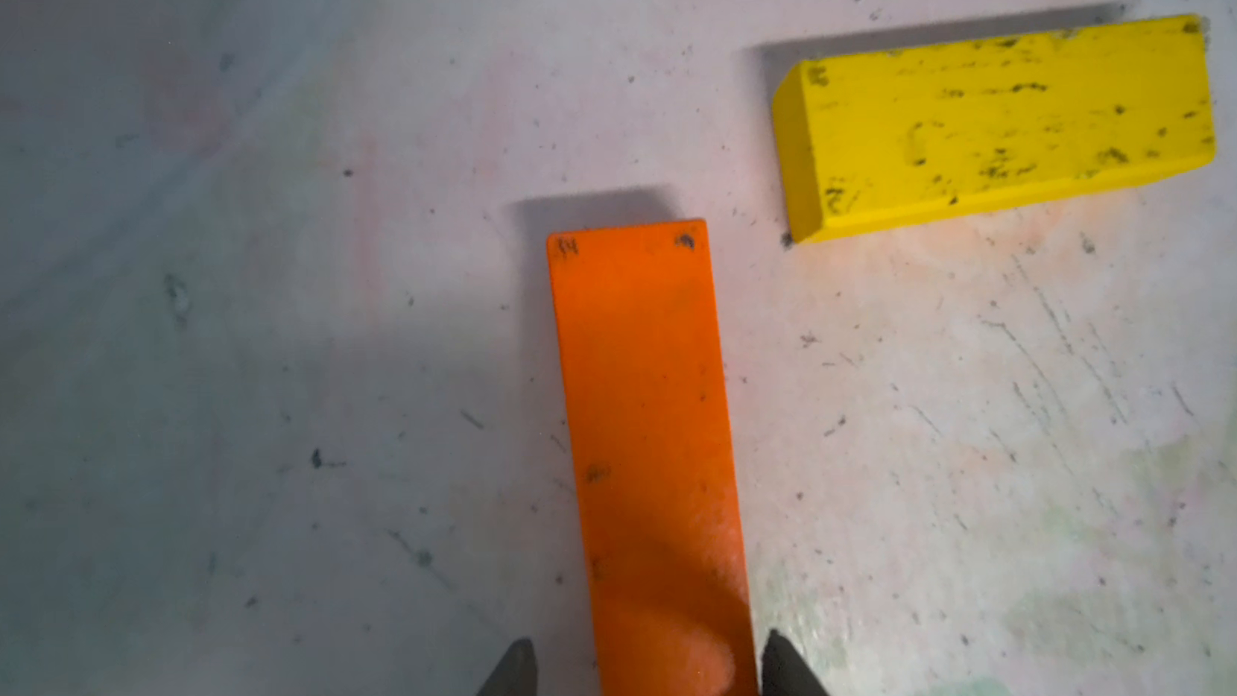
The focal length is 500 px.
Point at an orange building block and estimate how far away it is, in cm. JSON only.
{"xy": [644, 463], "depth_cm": 8.4}
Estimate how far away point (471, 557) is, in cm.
9.6
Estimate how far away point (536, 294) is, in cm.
9.6
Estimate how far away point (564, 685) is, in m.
0.098
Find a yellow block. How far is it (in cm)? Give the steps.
Pixel: (992, 125)
Opposite edges: (779, 156), (1209, 90)
Size in pixels = √((1209 − 779)² + (156 − 90)²) = 435 px
True size ≈ 8.9 cm
Distance from the camera = focal length × true size / size in pixels = 500 × 8.9 / 435 = 10.2 cm
